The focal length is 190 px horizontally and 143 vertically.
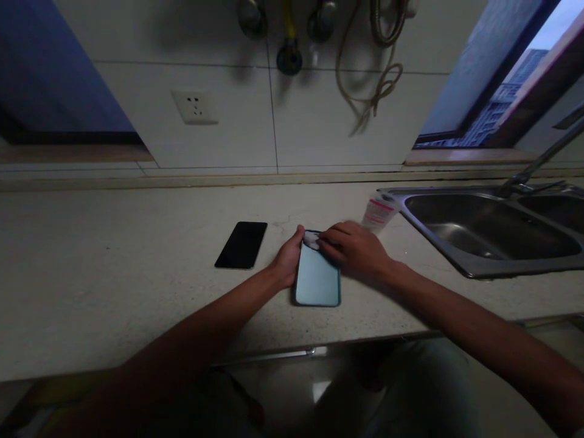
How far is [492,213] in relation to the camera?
62.3 cm

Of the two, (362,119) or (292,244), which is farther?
(362,119)

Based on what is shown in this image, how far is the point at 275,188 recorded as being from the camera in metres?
0.663

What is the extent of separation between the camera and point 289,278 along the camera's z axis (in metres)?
0.301

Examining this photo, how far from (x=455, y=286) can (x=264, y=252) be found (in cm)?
36.1

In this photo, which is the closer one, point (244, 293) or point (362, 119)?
point (244, 293)

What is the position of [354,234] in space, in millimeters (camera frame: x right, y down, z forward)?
(99, 32, 296)

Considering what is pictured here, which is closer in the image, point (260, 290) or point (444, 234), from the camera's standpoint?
point (260, 290)

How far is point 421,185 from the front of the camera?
2.241 feet

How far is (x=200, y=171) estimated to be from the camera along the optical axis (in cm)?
63.9

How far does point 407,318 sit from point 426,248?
0.207 metres

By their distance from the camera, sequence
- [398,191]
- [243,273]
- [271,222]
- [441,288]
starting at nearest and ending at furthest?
[441,288], [243,273], [271,222], [398,191]

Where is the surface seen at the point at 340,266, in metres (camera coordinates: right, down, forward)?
(0.086, 0.109, 0.326)

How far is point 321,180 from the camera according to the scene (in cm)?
68.1

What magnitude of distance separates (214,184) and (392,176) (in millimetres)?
644

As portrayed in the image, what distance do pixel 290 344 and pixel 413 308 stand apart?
0.190 metres

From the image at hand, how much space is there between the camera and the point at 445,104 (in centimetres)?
77.0

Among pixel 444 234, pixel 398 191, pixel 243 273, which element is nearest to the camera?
pixel 243 273

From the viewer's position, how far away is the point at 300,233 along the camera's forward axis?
1.090ft

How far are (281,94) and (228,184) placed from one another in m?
0.380

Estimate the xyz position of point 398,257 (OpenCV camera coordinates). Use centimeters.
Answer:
(22.1, 10.7, 38.1)

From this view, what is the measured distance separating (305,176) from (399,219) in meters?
0.361

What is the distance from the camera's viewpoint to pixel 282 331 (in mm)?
268
